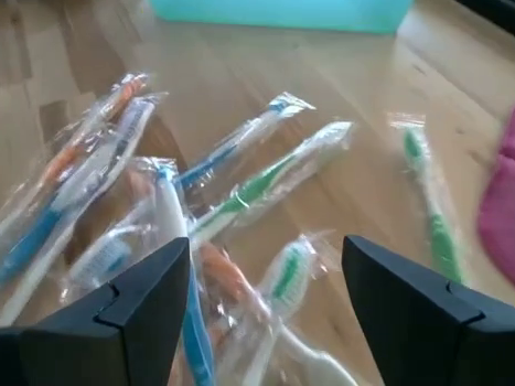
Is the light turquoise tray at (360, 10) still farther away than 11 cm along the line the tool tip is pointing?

Yes.

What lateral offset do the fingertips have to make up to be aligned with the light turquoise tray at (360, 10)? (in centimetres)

9.3 cm to the right.

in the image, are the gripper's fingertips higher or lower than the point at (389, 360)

Higher.

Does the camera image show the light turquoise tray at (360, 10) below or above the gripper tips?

Above.

